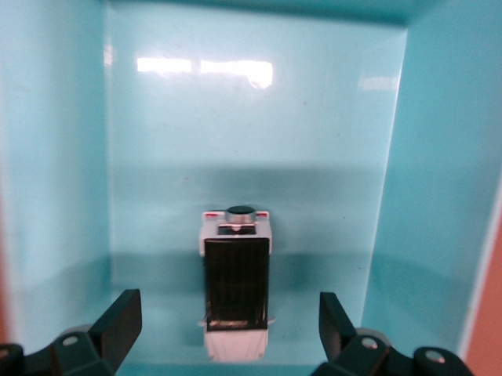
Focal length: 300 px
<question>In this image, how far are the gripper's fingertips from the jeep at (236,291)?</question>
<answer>About 0.04 m</answer>
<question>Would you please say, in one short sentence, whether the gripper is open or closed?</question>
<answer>The gripper is open.</answer>
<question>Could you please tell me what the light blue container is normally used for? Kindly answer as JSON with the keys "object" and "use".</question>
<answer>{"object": "light blue container", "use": "holding or storing items"}</answer>
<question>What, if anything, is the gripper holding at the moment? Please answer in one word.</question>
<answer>Nothing</answer>
